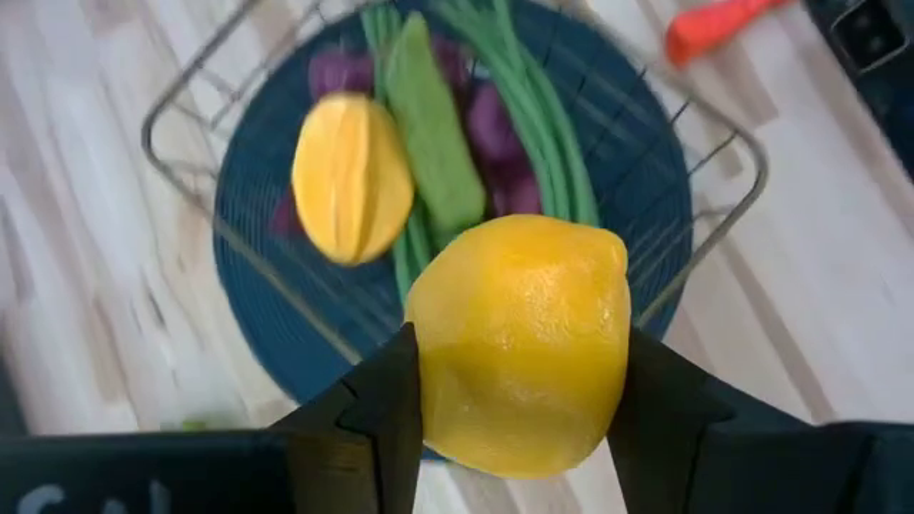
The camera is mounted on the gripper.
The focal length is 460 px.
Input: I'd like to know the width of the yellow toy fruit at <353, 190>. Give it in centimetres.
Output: 6.9 centimeters
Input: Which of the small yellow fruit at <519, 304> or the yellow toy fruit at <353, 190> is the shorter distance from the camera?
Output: The small yellow fruit
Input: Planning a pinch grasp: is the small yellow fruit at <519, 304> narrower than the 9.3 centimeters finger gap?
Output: Yes
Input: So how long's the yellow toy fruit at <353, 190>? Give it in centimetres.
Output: 10.1 centimeters
